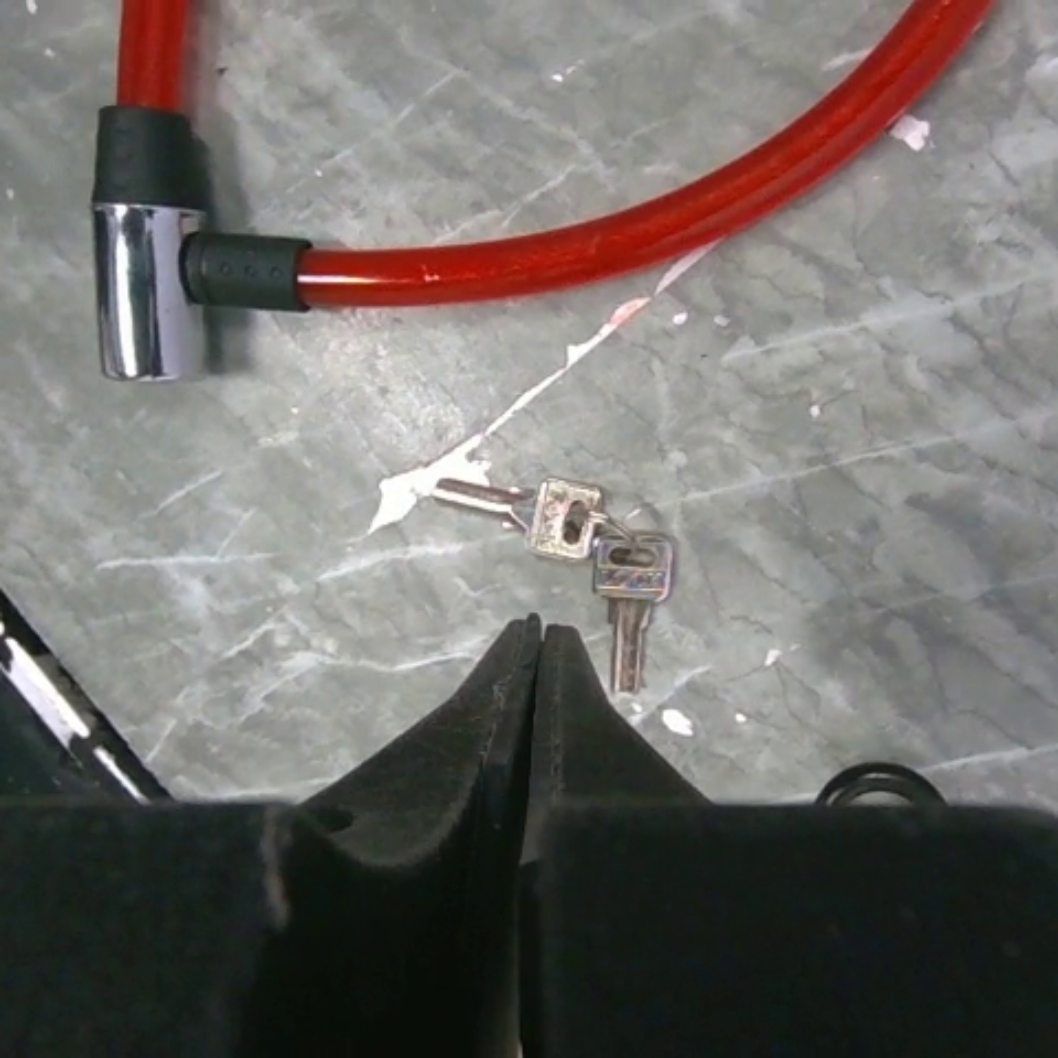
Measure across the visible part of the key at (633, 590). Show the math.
Physical span ≈ 3.9 cm
Opposite edges: (633, 534), (633, 691)
Apparent span = 691 - 534 = 157 px
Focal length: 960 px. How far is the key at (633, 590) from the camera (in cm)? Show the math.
Distance from the camera = focal length · physical span / apparent span = 960 · 3.9 / 157 = 23.8 cm
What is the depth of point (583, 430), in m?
0.225
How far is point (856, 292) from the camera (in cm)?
20.6
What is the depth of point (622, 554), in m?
0.229
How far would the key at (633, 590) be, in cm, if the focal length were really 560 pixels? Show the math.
Distance from the camera = focal length · physical span / apparent span = 560 · 3.9 / 157 = 13.9 cm
